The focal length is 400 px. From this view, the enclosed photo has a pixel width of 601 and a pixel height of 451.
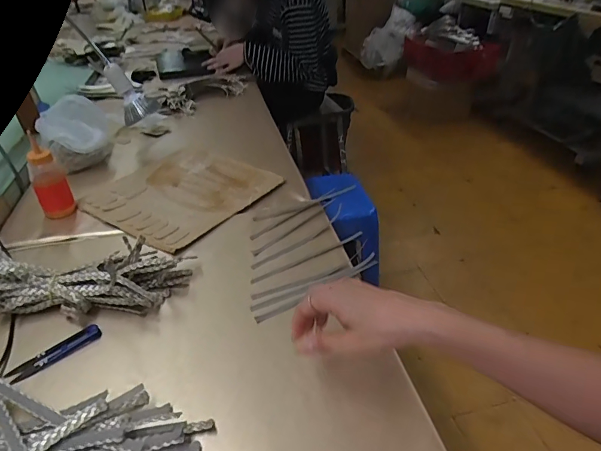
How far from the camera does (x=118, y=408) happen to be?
0.399 metres

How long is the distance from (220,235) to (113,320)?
0.195m

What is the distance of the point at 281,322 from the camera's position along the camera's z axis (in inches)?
19.50

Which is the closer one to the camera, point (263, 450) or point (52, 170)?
point (263, 450)

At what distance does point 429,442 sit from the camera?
1.228ft

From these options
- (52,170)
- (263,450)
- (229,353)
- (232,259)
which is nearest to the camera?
(263,450)

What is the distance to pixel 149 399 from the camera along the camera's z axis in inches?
16.42

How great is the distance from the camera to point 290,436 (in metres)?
0.379

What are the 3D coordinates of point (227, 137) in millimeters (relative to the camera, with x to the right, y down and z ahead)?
(-169, -204, 928)

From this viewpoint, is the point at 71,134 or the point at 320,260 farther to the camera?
the point at 71,134

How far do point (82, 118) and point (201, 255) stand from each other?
47.4 centimetres

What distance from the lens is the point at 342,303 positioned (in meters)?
0.374

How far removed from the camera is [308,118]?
1.672m

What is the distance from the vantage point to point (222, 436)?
0.384 m

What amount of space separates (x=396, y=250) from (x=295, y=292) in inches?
48.96

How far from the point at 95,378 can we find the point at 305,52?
4.052ft

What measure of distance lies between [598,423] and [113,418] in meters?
0.428

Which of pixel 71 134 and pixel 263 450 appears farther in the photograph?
pixel 71 134

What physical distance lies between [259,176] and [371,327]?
49.3 cm

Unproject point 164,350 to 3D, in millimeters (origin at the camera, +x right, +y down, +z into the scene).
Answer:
(-159, 145, 467)

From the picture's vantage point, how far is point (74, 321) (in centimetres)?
50.2

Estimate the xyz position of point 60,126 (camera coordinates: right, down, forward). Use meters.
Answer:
(-0.470, -0.194, 0.784)

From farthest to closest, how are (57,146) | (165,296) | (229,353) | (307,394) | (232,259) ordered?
(57,146), (232,259), (165,296), (229,353), (307,394)
